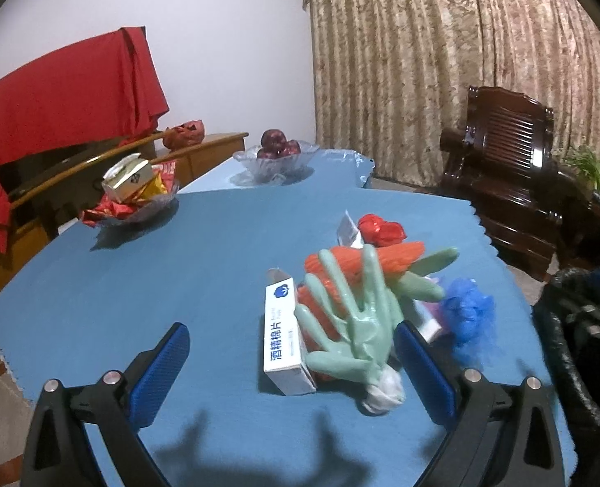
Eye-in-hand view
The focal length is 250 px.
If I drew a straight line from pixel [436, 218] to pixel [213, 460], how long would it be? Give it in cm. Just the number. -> 54.2
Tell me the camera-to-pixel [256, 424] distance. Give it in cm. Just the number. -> 18.0
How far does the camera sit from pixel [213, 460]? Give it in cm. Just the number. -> 14.6
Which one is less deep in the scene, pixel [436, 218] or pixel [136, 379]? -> pixel [136, 379]
